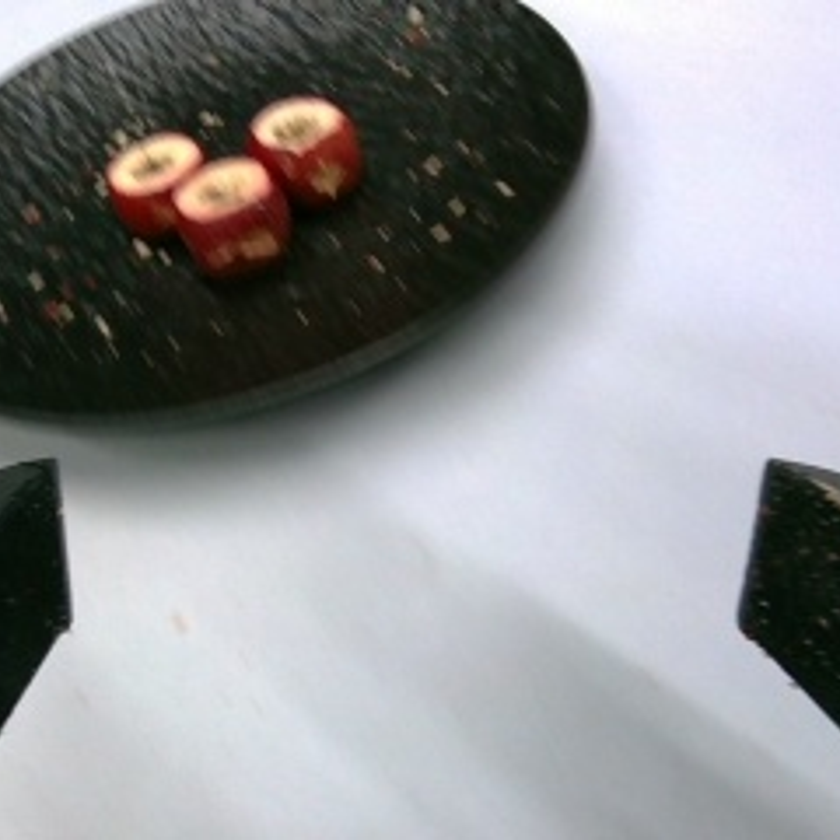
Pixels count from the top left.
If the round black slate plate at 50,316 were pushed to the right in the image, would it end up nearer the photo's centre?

Yes

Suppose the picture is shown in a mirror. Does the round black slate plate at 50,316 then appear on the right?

Yes

